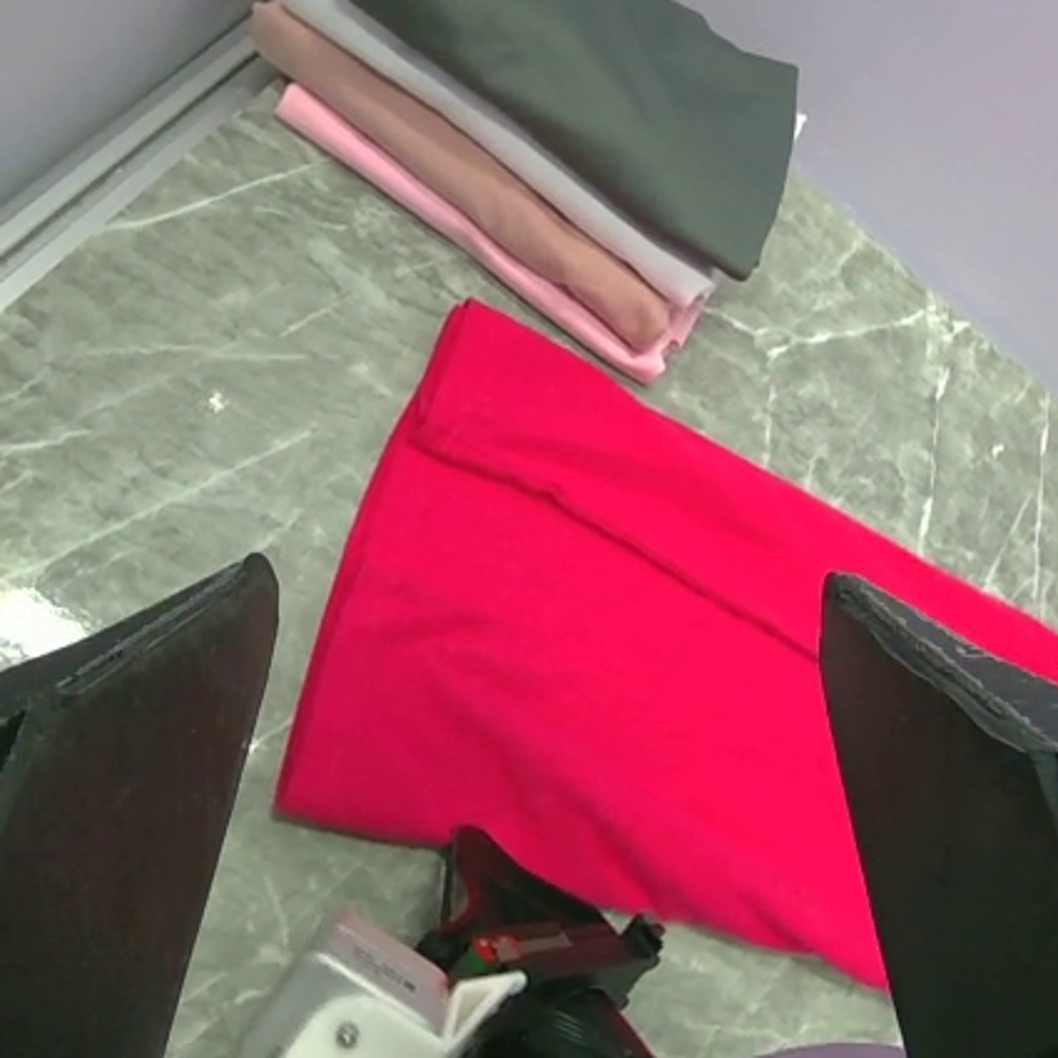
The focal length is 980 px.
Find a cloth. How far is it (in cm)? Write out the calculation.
Location: (402, 125)
Opposite edges: (255, 8), (663, 335)
Apparent size = sqrt((663 - 255)^2 + (335 - 8)^2) = 523 px
True size: about 26.6 cm
Distance = focal length * true size / apparent size = 980 * 26.6 / 523 = 49.8 cm
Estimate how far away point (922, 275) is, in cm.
71.6
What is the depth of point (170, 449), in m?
0.42
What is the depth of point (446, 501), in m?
0.47
